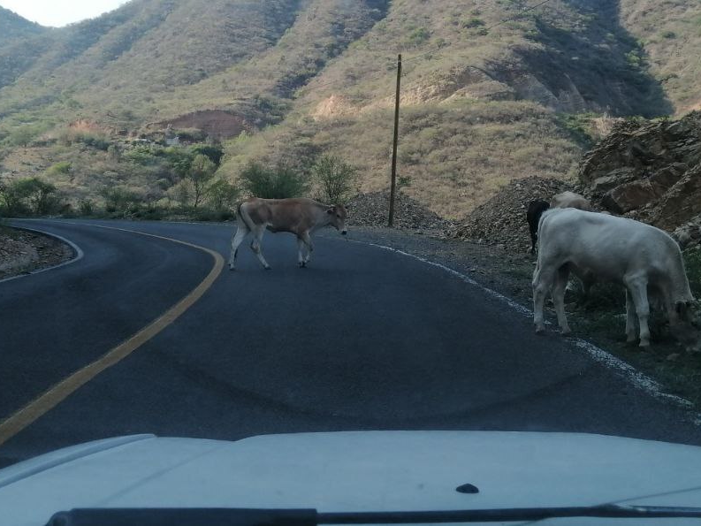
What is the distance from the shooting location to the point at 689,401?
636 centimetres

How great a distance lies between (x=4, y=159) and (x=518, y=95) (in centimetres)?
4449

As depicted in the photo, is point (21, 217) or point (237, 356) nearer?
point (237, 356)

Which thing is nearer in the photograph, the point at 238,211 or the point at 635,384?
the point at 635,384

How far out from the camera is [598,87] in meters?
79.3

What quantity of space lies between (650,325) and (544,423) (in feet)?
11.3

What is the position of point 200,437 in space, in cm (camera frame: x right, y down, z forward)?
(-93, 108, 531)

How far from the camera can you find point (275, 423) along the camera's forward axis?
5.70 meters

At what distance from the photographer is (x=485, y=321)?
9963 millimetres

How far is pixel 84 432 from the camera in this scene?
536 cm

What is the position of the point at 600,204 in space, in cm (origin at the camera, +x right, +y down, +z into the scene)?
(593, -138, 2048)

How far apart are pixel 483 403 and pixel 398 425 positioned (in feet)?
3.02

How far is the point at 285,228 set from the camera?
16755 mm

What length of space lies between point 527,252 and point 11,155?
2582 inches

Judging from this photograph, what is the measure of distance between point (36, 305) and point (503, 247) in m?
14.3

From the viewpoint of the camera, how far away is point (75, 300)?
11.7 metres

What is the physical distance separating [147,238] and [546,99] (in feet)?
174

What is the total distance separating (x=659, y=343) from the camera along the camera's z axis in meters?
8.56

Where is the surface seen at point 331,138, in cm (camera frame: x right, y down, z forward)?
(-146, -975, 6705)

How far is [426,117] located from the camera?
6497 centimetres

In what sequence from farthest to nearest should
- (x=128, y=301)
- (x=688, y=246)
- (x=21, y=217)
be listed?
(x=21, y=217) → (x=688, y=246) → (x=128, y=301)

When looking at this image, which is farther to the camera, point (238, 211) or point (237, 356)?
point (238, 211)

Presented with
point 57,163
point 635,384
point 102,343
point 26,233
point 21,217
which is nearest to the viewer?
point 635,384
